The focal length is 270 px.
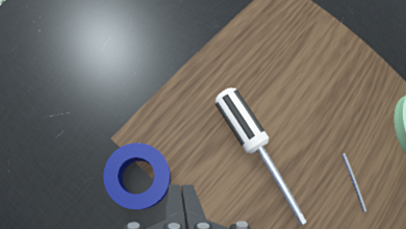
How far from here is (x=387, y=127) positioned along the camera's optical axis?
27.1 cm

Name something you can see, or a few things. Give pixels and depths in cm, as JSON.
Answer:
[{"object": "screwdriver", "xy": [253, 139], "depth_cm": 23.0}]

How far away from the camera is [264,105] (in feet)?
0.881

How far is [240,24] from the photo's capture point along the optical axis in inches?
11.90

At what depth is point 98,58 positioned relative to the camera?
0.278 meters

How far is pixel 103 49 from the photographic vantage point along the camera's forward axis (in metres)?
0.282

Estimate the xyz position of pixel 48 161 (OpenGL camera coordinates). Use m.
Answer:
(-0.154, -0.046, -0.235)

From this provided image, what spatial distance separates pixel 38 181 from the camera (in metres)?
0.227

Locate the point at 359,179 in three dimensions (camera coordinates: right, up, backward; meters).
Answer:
(0.168, -0.064, -0.248)

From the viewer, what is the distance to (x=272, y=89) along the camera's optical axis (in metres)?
0.276

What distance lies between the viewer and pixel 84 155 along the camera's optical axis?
240 millimetres
